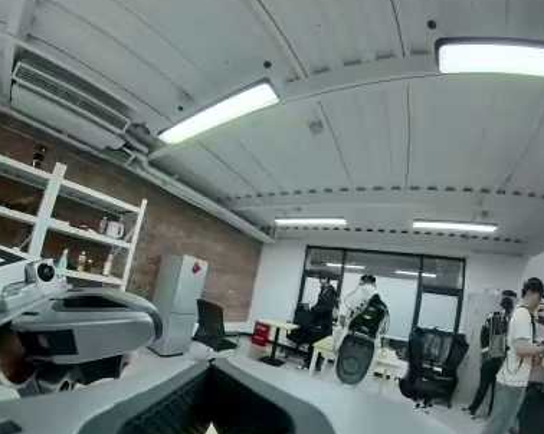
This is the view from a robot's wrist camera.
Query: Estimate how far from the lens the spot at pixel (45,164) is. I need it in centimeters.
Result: Around 171.3cm
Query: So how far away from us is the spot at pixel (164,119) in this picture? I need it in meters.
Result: Around 2.259m
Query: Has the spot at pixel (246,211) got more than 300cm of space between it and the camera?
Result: Yes
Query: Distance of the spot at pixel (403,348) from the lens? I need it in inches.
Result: Around 156.0in
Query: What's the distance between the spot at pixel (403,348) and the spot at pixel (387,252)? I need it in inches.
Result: Around 81.0in
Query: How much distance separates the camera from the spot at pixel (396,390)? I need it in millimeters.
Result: Around 2973mm
